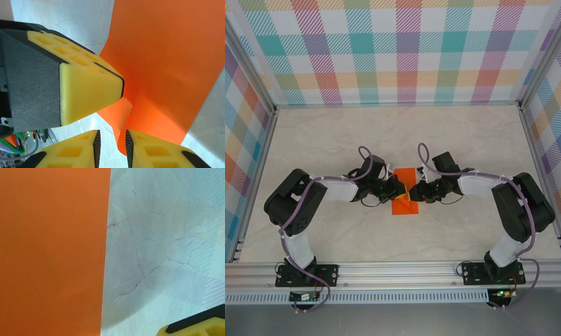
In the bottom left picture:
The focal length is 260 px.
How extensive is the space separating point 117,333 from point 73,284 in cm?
6.3

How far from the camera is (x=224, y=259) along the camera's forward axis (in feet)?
1.318

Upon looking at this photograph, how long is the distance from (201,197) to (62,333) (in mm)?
182

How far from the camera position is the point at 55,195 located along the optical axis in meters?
0.097

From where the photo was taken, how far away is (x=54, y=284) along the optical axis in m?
0.107

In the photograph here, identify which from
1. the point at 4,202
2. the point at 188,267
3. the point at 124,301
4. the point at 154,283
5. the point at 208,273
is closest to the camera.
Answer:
the point at 4,202

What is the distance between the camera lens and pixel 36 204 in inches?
3.58

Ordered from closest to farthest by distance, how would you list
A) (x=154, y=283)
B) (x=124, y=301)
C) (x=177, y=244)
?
(x=124, y=301) < (x=154, y=283) < (x=177, y=244)

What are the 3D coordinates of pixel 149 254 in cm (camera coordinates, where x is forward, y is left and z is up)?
(17.6, -2.5, -0.2)

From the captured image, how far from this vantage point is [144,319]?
7.71 inches

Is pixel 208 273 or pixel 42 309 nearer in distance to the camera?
pixel 42 309

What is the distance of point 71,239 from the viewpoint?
110 millimetres

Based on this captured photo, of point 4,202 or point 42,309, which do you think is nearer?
point 4,202

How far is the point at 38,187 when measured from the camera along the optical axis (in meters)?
0.090

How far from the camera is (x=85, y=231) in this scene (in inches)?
4.56

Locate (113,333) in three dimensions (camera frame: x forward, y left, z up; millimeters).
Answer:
(159, 0, -52)

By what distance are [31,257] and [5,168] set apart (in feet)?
0.104

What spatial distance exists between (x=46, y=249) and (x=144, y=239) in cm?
8.1

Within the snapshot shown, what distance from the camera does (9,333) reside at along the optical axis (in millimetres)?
93

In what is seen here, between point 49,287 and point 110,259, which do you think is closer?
point 49,287

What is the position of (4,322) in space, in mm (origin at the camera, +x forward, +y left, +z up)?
(90, 39, -25)

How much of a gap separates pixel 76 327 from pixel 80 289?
0.066 ft

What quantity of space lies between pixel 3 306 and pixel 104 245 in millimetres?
58
